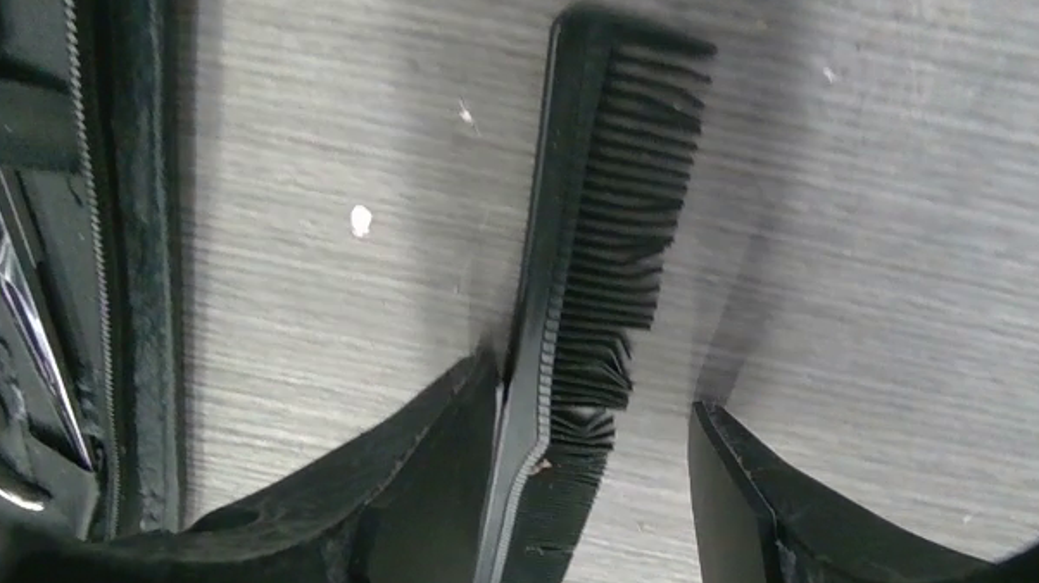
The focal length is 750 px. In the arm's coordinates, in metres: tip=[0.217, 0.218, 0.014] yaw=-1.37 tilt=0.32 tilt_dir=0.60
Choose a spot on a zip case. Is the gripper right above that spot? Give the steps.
Zip case: pixel (23, 347)
Where the gripper would land: (585, 410)
Offset right in the image ≈ -0.116 m
Offset up in the image ≈ 0.009 m
Image right, in the arm's axes = (cos(yaw), sin(yaw)) = (cos(-1.37), sin(-1.37)) = (0.199, -0.980)
Image up, in the arm's axes = (-sin(yaw), cos(yaw)) = (0.980, 0.199)
Move = offset right × image right + offset up × image up = -0.116 × (0.199, -0.980) + 0.009 × (0.980, 0.199) = (-0.014, 0.115) m
Goal = tip + move = (0.217, 0.218) + (-0.014, 0.115) = (0.203, 0.333) m
Length of the move = √((-0.014)² + 0.115²) = 0.116 m
Lined up (within 0.02 m)? 0.116 ≥ 0.02, so no
